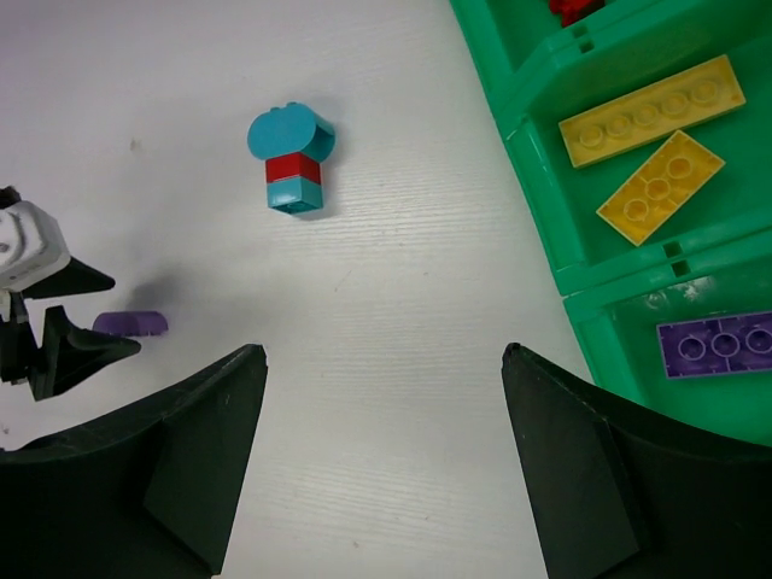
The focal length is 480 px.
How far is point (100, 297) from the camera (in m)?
0.479
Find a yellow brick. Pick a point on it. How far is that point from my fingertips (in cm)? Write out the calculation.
Where the fingertips would meet: pixel (381, 354), depth ≈ 14.9 cm
Yellow brick: pixel (701, 93), depth ≈ 27.2 cm
Forward = object depth - fingertip depth = 27.2 - 14.9 = 12.3 cm
Right of the fingertips ≈ 18.5 cm
Down from the fingertips ≈ -13.3 cm
Total distance = √(forward² + right² + down²) = √(12.3² + 18.5² + (-13.3)²) = 25.9 cm
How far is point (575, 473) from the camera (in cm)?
9.0
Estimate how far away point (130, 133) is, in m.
0.473
